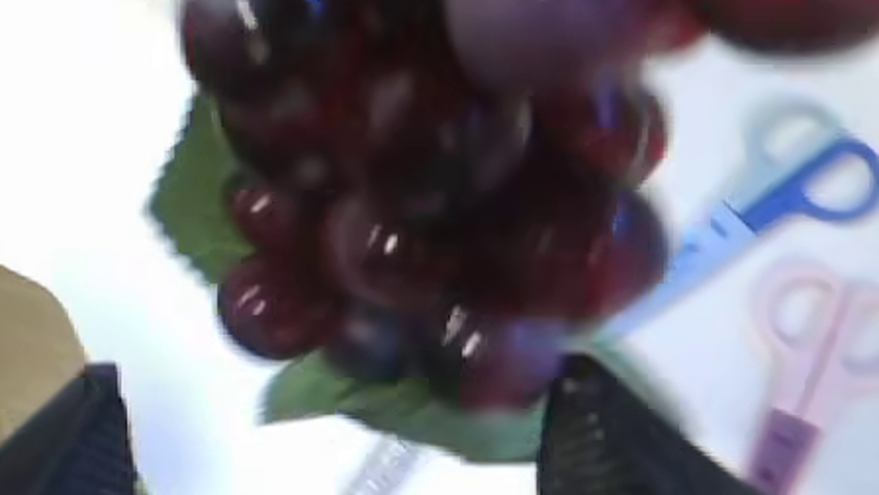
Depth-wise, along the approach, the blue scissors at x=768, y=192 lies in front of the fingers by 23.0 cm.
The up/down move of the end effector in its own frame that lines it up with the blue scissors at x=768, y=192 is 8.2 cm down.
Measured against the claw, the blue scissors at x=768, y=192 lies right.
